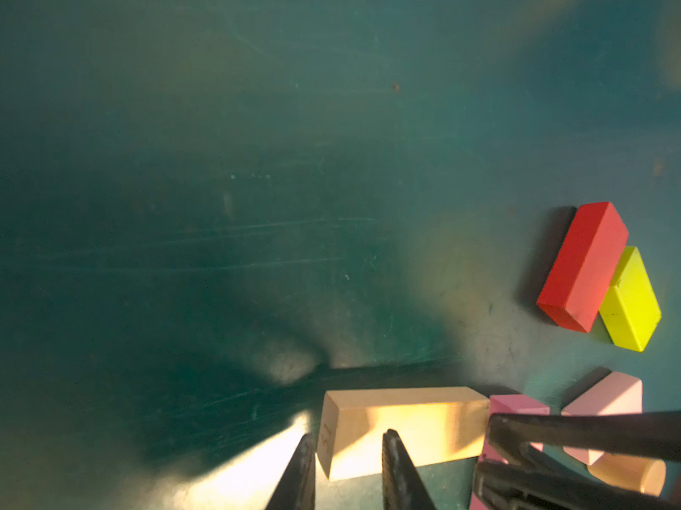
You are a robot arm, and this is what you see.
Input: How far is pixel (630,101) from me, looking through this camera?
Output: about 18 centimeters
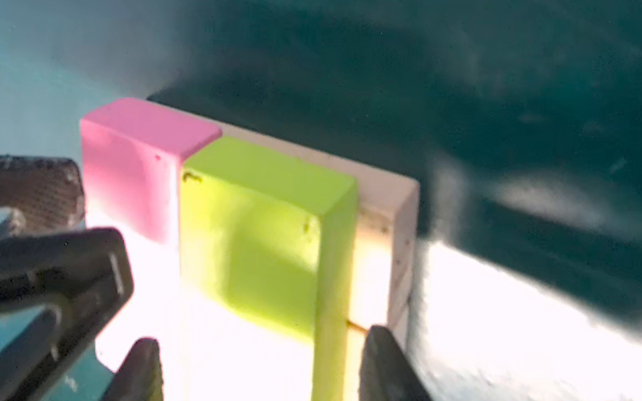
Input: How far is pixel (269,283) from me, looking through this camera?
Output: about 10 centimeters
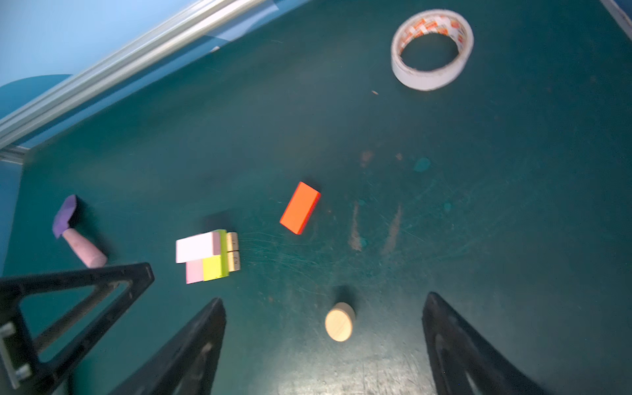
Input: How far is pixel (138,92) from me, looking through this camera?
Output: about 48 centimeters
